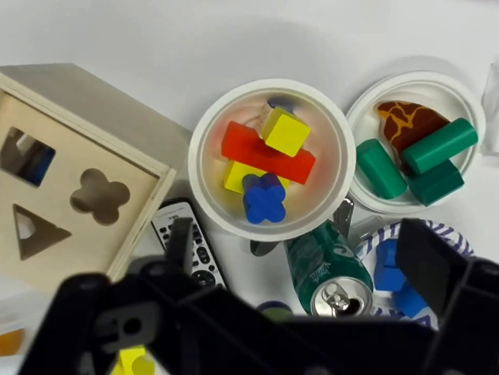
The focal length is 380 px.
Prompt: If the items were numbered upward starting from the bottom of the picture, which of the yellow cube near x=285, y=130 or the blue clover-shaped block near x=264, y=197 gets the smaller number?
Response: The blue clover-shaped block.

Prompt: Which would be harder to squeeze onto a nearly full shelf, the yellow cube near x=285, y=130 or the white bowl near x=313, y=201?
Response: The white bowl.

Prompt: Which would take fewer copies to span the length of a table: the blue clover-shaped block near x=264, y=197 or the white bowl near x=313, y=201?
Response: The white bowl.

